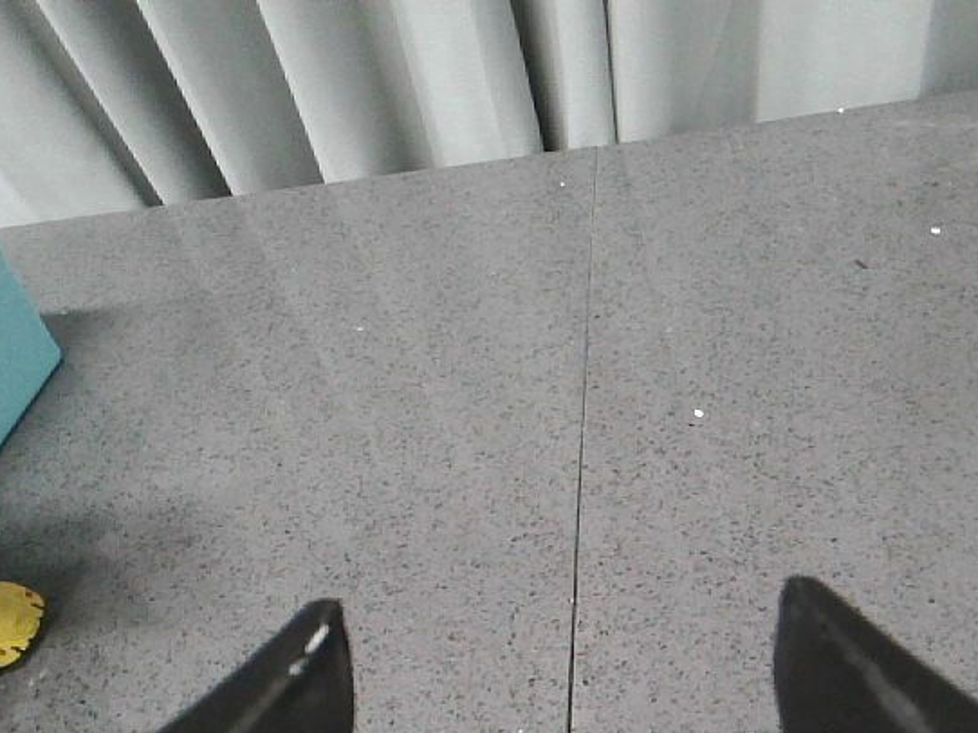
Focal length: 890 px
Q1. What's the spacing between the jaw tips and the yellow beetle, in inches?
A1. 16.4 inches

